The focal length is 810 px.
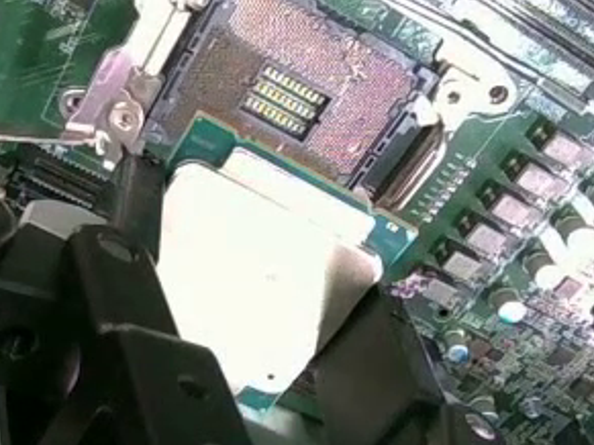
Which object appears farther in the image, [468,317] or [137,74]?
[468,317]

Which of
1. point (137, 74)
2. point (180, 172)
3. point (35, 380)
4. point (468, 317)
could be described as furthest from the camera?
point (468, 317)

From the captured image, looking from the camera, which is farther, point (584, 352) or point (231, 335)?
point (584, 352)

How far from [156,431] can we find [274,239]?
71 mm

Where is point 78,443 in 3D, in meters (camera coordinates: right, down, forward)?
(-0.024, 0.025, 0.086)

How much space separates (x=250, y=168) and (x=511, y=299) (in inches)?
5.21

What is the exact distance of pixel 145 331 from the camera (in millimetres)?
91

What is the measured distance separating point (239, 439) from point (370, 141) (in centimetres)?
14.9

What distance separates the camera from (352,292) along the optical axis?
0.151 m

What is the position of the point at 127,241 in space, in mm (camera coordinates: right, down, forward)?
(-24, 3, 114)

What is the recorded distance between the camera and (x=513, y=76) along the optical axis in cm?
21.9

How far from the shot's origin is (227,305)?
0.150 m

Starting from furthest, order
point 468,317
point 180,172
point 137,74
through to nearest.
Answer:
point 468,317
point 137,74
point 180,172

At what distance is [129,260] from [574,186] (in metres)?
0.163

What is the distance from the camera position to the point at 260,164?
0.139 metres

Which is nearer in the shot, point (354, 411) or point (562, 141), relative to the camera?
point (354, 411)

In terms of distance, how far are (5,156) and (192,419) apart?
155 millimetres

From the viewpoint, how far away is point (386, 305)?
0.147m

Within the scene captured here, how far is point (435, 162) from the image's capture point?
223 millimetres

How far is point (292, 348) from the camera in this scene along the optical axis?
6.15 inches

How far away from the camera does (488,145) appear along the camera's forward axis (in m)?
0.228

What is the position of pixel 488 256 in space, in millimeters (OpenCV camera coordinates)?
(55, 10, 245)
